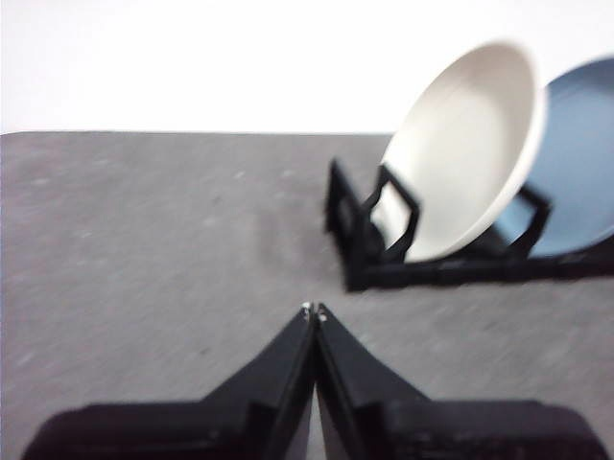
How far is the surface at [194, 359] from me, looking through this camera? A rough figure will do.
0.30 metres
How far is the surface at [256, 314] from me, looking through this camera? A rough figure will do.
0.34 metres
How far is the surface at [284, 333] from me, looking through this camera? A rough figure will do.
0.11 metres
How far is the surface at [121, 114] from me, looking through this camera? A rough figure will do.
0.71 metres
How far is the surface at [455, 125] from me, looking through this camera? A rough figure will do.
0.43 metres
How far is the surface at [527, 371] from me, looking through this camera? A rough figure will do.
0.30 metres
